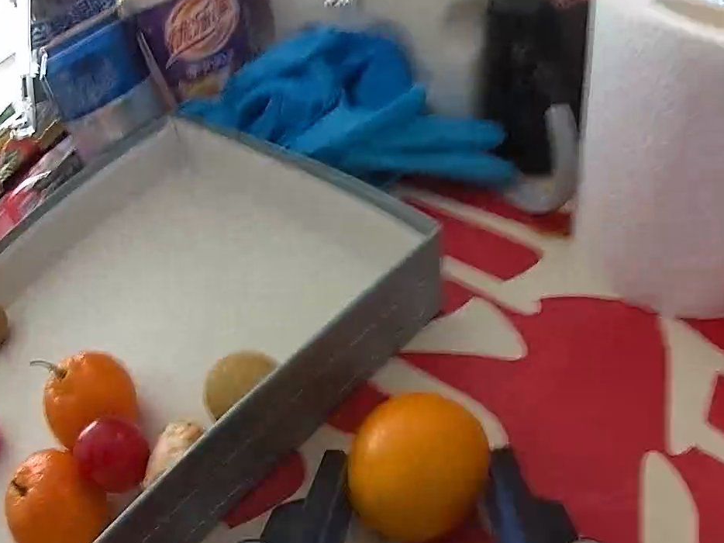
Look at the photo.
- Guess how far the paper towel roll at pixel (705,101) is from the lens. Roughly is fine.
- The paper towel roll at pixel (705,101) is at a depth of 0.08 m.
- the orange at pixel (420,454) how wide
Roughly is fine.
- Edge to edge, the orange at pixel (420,454) spans 0.03 m.
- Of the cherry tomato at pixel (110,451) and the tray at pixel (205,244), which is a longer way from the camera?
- For the cherry tomato at pixel (110,451) versus the tray at pixel (205,244), the deeper object is the tray.
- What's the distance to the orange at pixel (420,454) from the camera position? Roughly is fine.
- From where the picture was taken, the orange at pixel (420,454) is about 0.09 m away.
